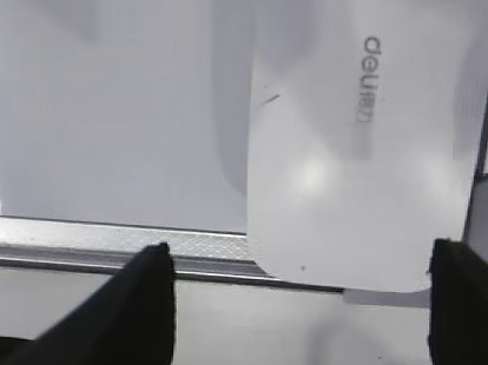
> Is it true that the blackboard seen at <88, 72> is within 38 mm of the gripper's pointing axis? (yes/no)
no
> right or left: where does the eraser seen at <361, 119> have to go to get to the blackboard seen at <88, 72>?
left
